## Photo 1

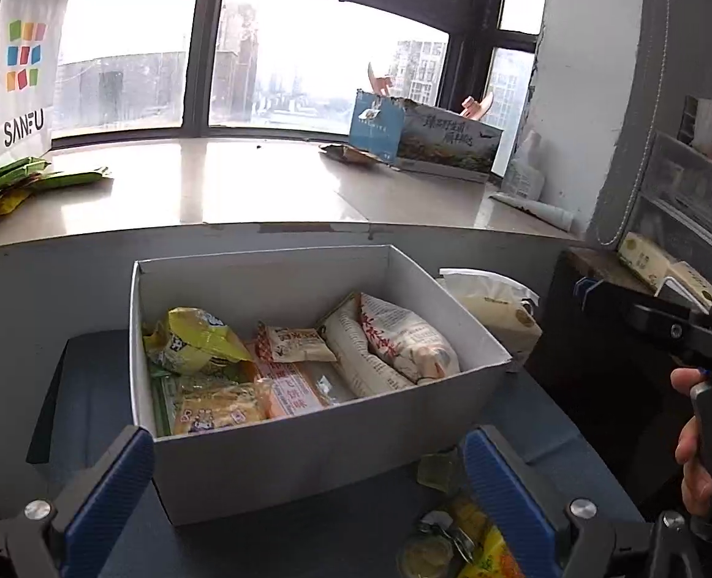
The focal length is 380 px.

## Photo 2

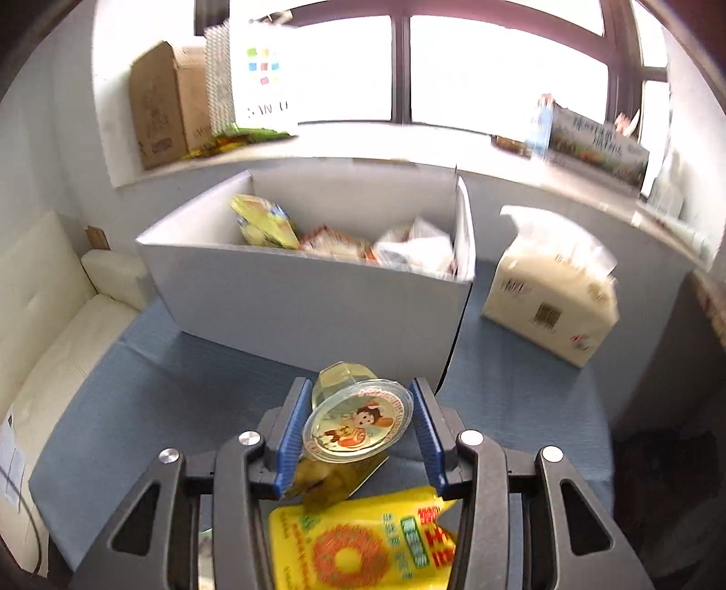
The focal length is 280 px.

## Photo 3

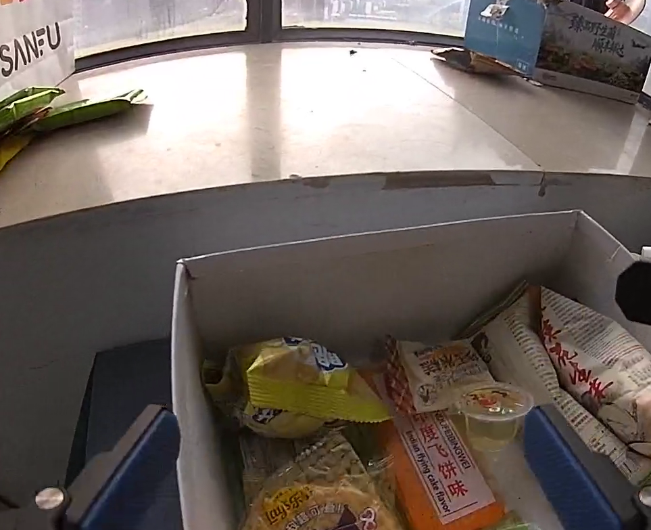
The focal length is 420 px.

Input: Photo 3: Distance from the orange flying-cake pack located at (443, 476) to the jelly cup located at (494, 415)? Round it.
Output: Around 5 centimeters.
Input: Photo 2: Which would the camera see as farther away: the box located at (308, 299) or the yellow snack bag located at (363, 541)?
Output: The box sits farther back.
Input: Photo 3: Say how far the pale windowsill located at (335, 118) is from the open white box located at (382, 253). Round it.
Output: The distance is about 17 centimeters.
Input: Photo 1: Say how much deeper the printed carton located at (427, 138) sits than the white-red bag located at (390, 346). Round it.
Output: That's about 42 centimeters.
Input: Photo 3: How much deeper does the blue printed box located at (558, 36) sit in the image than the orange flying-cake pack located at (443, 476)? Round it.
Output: I'd say 31 centimeters.
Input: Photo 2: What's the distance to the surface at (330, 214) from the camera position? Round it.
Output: Its depth is about 35 centimeters.
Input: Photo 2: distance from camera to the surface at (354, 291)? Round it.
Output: About 17 centimeters.
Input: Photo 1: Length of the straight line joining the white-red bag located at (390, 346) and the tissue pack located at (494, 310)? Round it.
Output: Straight line: 17 centimeters.
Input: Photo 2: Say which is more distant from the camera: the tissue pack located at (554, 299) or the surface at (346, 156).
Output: The surface at (346, 156) sits farther back.
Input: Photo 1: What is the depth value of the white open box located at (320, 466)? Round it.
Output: The white open box located at (320, 466) sits about 25 centimeters away.
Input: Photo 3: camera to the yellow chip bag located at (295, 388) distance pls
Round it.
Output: Approximately 20 centimeters.
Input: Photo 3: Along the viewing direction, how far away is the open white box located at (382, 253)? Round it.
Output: It's roughly 25 centimeters from the lens.
